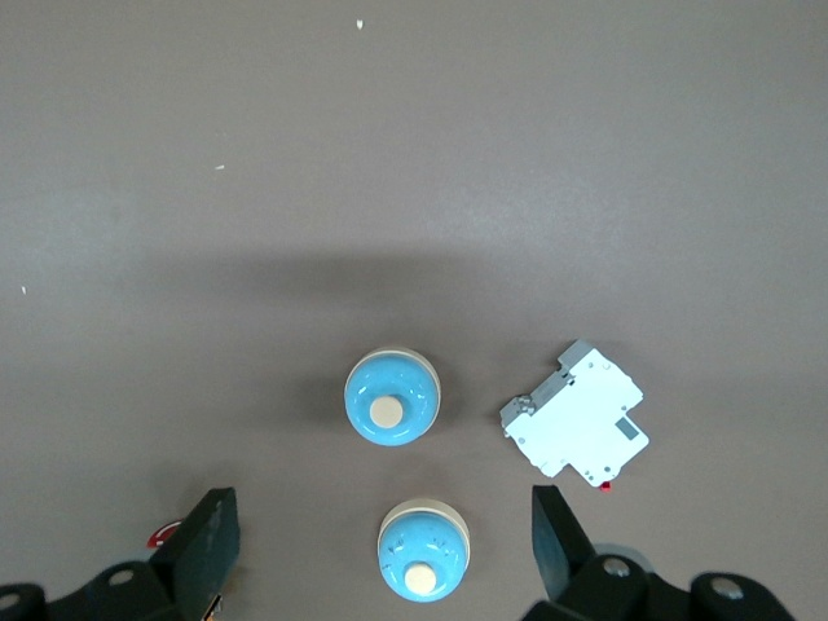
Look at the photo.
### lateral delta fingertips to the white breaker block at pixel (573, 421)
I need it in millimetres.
Best guess: 106mm right.

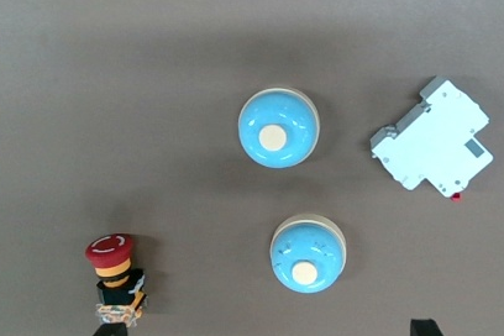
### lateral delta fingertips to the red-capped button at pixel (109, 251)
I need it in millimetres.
Best guess: 148mm left.

